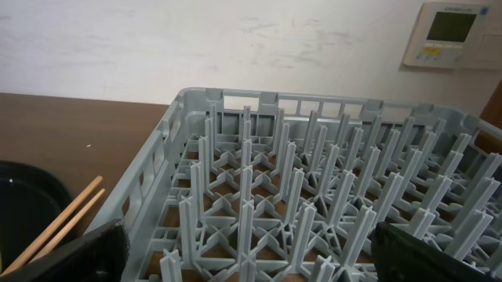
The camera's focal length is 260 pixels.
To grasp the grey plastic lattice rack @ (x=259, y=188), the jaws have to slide right.
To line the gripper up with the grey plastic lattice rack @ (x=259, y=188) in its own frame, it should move 1cm right and 14cm down.
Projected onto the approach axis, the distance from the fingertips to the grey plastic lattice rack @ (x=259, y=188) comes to 23cm.
